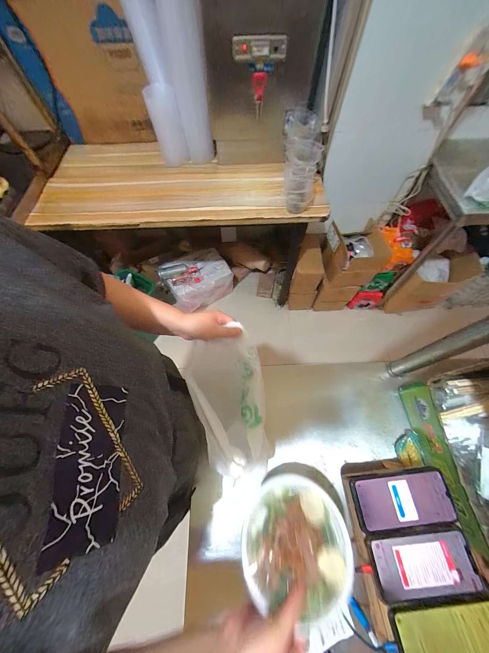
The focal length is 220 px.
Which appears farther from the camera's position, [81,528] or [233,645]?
[233,645]

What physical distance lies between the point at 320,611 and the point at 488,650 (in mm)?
242

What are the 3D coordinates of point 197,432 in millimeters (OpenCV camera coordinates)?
(-99, 220, 464)

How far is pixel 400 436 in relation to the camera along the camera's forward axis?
494 mm

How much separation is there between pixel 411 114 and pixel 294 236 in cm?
65.8

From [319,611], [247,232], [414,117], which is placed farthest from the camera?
[247,232]

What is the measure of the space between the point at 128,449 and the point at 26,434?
0.274 feet

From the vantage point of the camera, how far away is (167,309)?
423 millimetres

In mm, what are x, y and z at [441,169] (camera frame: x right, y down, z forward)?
(834, -662, 943)

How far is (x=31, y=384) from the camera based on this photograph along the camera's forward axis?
6.78 inches

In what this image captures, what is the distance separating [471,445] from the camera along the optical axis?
1.368 ft

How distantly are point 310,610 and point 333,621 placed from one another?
16.7cm

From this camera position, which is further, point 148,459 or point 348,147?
point 348,147

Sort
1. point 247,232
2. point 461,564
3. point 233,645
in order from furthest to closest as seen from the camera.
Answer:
point 247,232, point 461,564, point 233,645

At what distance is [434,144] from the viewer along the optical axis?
842mm

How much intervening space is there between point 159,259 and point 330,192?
1.051m

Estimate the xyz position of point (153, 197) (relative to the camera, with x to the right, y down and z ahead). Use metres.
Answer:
(-0.370, -0.521, 0.903)

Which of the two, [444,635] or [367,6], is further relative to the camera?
[367,6]

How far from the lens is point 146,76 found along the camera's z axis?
0.813 m

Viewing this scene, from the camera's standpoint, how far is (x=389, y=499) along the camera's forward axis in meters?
0.379

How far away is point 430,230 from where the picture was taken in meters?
1.297

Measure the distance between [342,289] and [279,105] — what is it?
0.879m

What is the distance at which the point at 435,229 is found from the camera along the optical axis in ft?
4.202
